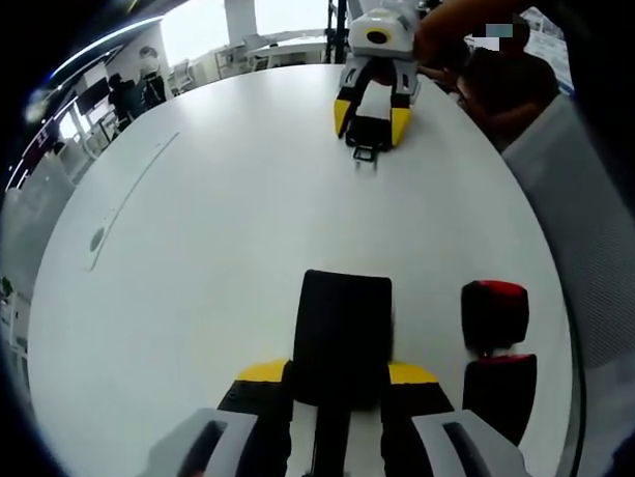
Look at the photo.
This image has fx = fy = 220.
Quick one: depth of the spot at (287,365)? roughly 10.1 cm
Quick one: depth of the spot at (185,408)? roughly 10.1 cm
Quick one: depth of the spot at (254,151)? roughly 24.2 cm
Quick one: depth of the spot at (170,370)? roughly 11.6 cm
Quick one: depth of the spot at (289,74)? roughly 46.2 cm
